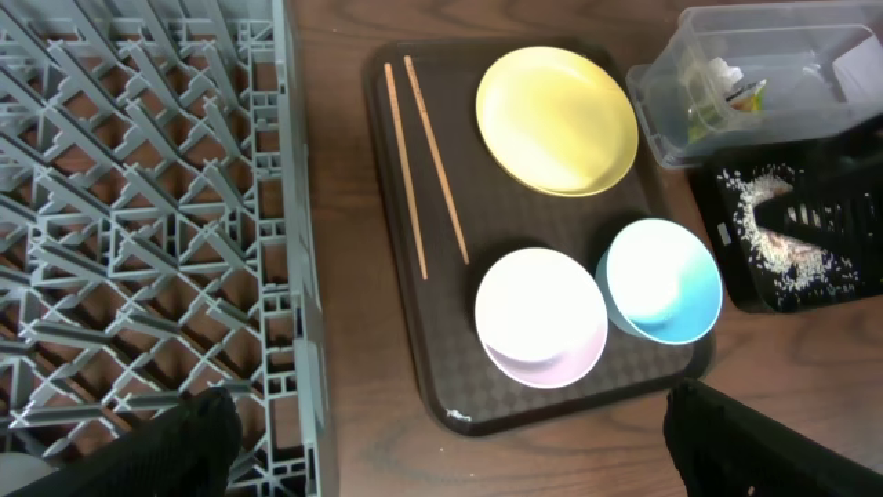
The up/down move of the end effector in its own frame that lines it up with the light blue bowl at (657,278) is 6.1 inches down.
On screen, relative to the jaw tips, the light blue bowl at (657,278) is higher.
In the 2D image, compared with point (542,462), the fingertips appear higher.
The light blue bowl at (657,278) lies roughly 16.6 inches from the fingertips.
